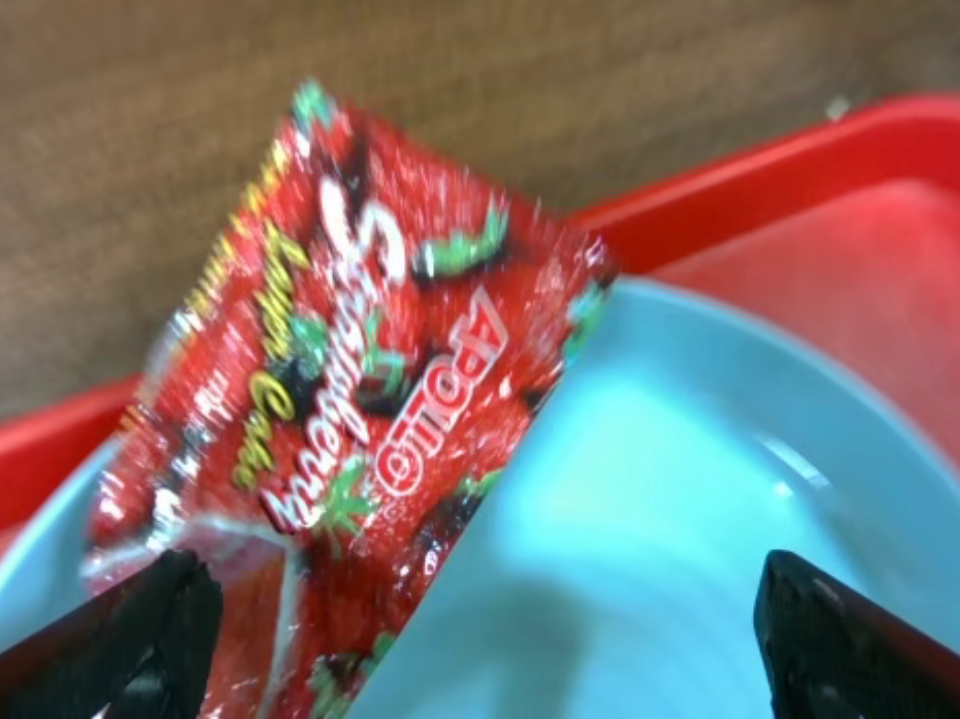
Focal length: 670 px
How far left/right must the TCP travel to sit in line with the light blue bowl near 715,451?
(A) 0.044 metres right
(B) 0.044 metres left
(A)
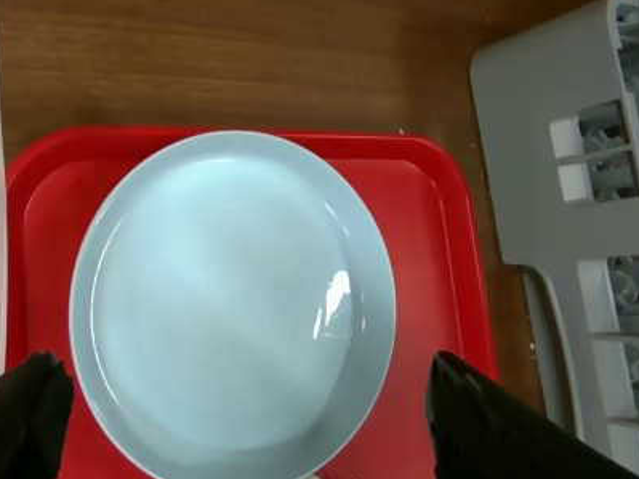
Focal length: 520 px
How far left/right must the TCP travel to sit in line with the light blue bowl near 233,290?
0.008 metres left
